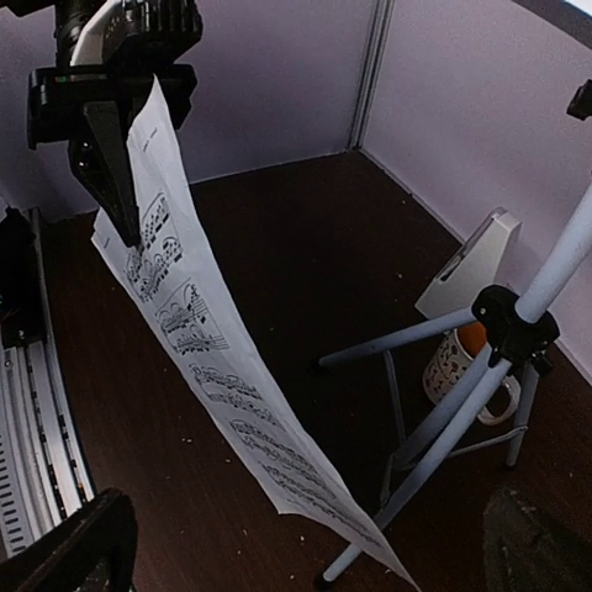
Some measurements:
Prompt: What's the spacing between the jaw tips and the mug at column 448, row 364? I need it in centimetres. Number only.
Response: 41.4

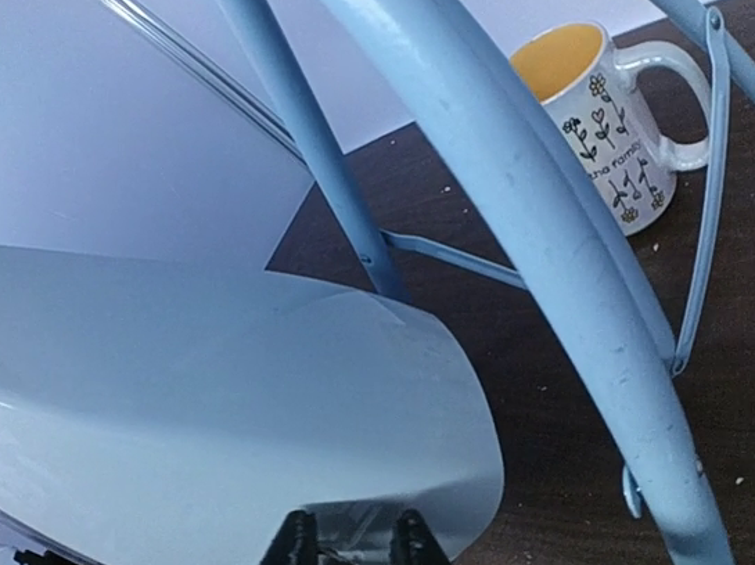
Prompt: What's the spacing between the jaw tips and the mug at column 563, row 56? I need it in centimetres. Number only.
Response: 28.8

